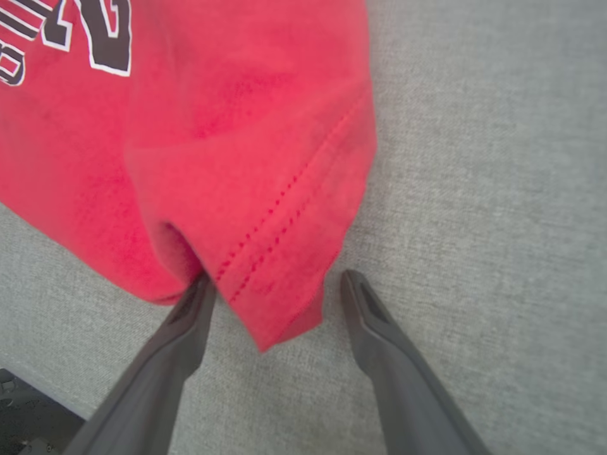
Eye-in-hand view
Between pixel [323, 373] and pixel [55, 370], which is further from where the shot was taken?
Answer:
pixel [55, 370]
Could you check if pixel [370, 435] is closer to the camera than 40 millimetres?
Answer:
no
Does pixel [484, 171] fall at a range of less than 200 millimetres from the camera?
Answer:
yes
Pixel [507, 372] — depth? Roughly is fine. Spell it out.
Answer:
eighty-nine millimetres
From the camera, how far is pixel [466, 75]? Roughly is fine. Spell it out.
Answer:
one hundred twelve millimetres
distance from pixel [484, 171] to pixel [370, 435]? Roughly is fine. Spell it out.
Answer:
ninety millimetres
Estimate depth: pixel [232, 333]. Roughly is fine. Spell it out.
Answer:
one hundred eleven millimetres
